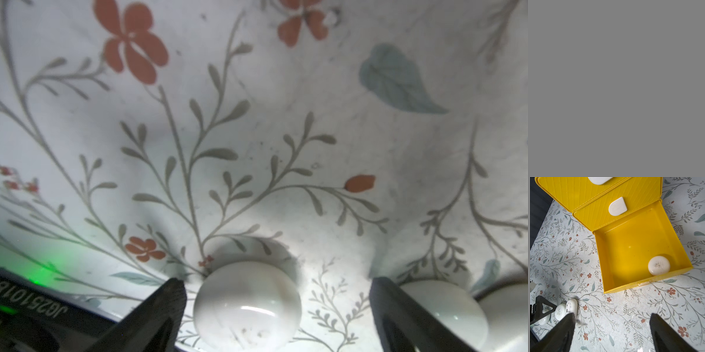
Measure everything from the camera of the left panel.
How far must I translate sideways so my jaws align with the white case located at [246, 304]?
That's 12 mm left.
